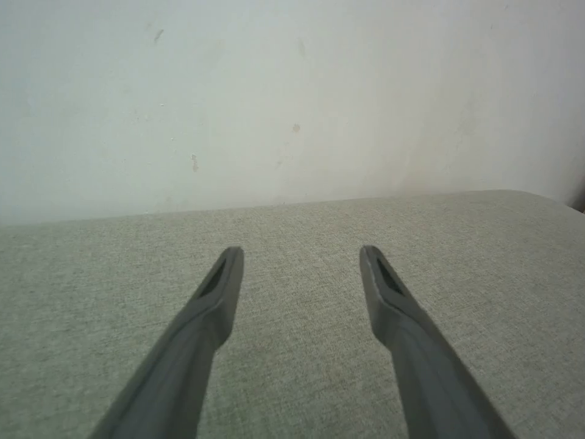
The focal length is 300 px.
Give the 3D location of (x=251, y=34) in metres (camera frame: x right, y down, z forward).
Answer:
(-0.042, -0.189, 0.303)

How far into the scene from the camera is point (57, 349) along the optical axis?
0.420 ft

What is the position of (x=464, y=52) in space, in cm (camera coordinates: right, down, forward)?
(24.7, -24.2, 40.7)

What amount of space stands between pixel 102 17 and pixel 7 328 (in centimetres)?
25.4

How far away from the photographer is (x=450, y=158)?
1.695 feet

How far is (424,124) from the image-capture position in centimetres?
45.2

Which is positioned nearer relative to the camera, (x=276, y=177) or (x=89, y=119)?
(x=89, y=119)

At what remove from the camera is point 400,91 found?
40.4cm

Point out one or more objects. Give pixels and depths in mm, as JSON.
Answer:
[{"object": "white wall", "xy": [290, 91], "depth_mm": 349}]

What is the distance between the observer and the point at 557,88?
526 mm

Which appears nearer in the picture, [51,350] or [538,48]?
[51,350]

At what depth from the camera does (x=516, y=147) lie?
574 millimetres

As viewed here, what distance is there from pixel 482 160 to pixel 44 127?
0.658 meters

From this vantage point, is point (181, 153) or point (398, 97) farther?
point (398, 97)

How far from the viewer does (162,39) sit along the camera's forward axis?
0.916 ft

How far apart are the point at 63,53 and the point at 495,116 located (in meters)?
0.609

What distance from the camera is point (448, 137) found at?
486 mm

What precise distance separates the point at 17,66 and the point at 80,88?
0.151ft
